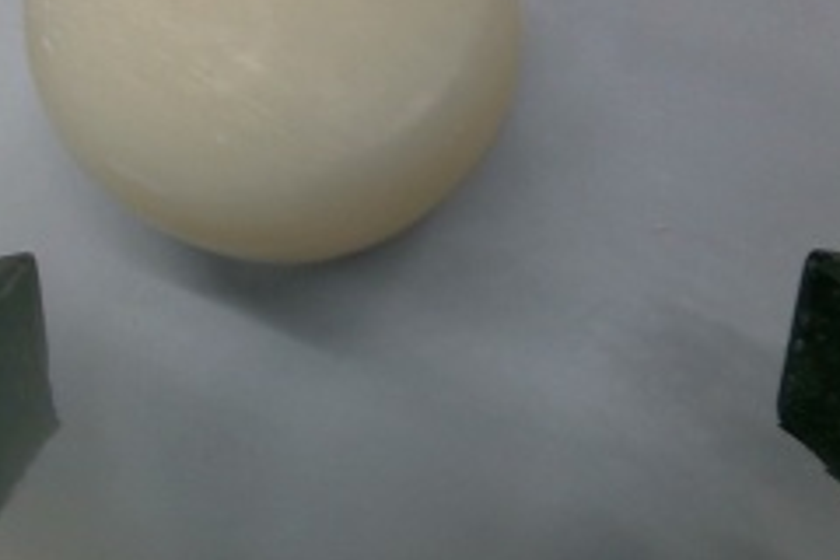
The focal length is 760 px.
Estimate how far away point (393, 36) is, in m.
0.093
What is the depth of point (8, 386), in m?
0.084
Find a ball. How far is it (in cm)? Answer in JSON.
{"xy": [278, 29], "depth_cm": 9.4}
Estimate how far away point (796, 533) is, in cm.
11.0
